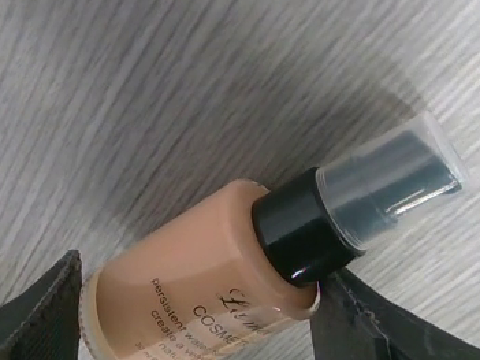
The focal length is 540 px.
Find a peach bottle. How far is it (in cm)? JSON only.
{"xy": [223, 277], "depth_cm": 11.8}
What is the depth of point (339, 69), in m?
0.122
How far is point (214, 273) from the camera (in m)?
0.119
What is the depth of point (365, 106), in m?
0.125
